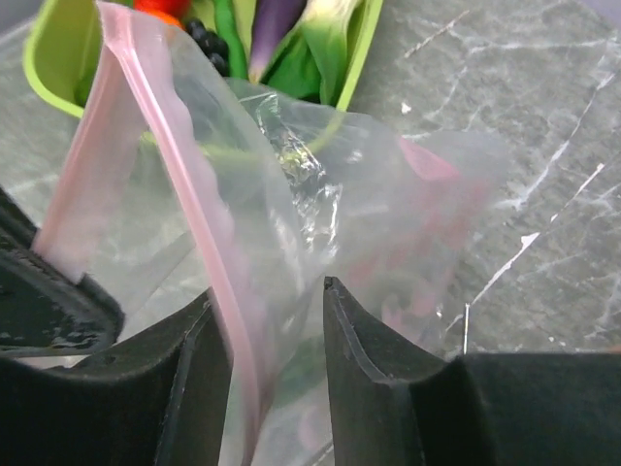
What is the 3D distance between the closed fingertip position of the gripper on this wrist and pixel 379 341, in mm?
66

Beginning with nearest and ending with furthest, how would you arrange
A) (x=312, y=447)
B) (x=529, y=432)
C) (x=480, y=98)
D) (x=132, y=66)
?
(x=529, y=432), (x=132, y=66), (x=312, y=447), (x=480, y=98)

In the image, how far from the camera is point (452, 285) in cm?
38.7

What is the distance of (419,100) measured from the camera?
1.462ft

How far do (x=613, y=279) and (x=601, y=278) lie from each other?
12 mm

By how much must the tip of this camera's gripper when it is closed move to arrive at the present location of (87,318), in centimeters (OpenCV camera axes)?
(-5.9, 0.9, -1.9)

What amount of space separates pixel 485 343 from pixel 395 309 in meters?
0.084

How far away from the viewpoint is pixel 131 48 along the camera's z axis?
8.8 centimetres

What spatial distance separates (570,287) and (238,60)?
0.383m

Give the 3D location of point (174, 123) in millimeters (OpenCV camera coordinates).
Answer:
(-31, -25, 94)

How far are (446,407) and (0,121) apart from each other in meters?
0.504

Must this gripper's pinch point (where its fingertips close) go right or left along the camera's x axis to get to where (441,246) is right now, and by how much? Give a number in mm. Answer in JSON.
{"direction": "right", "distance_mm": 133}

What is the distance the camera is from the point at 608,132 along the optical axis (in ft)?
1.475

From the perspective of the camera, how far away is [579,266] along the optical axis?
1.318 feet

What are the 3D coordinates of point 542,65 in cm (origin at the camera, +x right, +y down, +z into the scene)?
(25.7, -18.5, 47.1)

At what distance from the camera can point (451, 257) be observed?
1.294 feet

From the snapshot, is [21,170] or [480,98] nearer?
[21,170]

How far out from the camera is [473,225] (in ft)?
1.334

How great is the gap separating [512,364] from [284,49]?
14.73 inches

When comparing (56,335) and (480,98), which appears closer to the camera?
(56,335)

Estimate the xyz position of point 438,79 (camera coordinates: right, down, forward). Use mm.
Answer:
(137, -165, 455)

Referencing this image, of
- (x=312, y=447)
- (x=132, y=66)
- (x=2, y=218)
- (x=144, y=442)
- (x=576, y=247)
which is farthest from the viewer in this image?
(x=576, y=247)

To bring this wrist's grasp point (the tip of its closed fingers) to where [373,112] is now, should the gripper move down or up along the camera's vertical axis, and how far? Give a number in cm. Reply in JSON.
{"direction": "up", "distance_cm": 14.3}

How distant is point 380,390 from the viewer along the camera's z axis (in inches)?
2.00

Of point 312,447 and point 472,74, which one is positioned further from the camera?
point 472,74

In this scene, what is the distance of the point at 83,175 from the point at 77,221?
1.7cm

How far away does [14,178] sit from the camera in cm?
38.8
